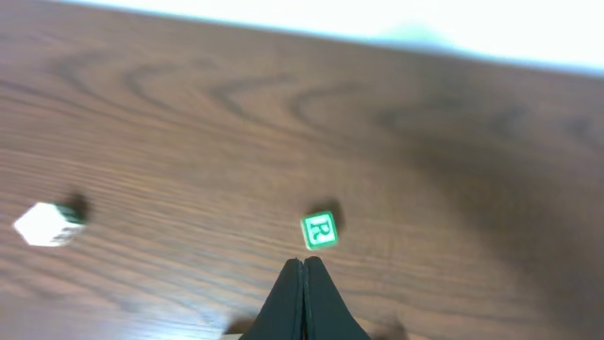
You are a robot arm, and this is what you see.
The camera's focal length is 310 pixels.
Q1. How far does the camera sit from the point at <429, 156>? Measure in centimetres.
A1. Approximately 35.3 cm.

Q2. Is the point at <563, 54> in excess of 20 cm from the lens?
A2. yes

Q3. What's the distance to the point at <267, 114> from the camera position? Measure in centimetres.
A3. The depth is 36.5 cm.

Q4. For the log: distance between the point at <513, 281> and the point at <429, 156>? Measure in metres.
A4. It comes to 0.155 m.

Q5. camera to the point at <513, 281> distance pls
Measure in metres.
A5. Depth: 0.315 m.

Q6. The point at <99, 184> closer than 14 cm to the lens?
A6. no

